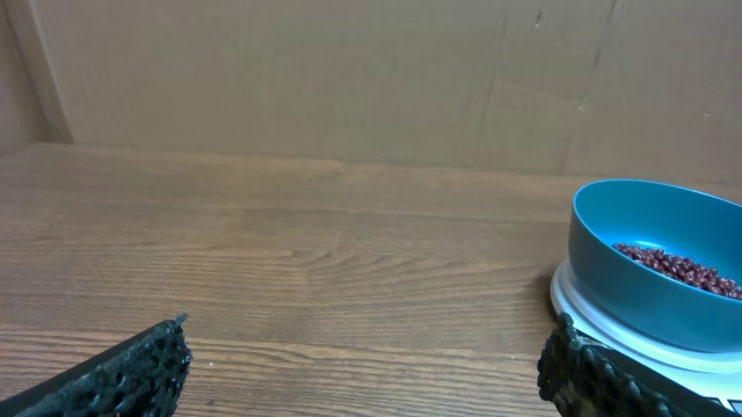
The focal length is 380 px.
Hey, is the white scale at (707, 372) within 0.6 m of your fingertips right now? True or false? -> true
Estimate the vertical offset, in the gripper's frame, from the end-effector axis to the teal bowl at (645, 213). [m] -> 0.089 m down
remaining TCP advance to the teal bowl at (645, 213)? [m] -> about 0.250 m
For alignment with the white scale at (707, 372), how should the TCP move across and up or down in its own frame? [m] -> 0.237 m right, 0.147 m down
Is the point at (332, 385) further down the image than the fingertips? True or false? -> true
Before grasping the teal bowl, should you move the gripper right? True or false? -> true
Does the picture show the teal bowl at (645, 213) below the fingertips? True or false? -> false
